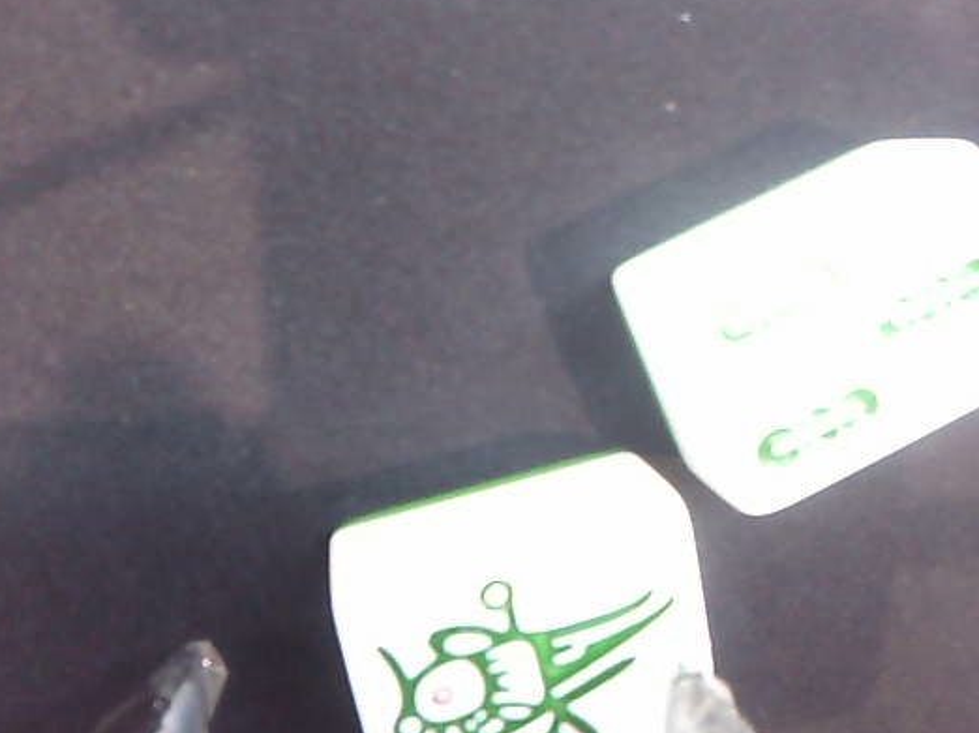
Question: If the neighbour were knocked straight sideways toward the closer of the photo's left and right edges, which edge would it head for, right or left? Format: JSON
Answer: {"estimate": "right"}

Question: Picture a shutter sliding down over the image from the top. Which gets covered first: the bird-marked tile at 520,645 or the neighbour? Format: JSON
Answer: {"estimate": "the neighbour"}

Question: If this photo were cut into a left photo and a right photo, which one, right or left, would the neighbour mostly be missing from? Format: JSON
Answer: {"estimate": "left"}

